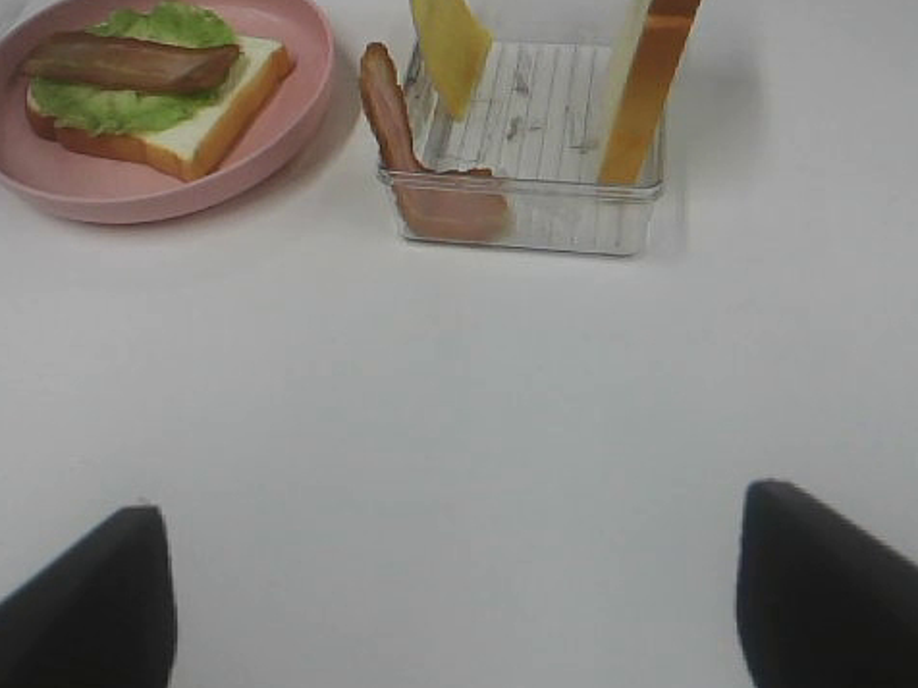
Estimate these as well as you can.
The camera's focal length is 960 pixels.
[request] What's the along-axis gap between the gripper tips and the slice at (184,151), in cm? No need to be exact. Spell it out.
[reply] forty centimetres
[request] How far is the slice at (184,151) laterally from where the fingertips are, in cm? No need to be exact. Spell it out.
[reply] thirteen centimetres to the left
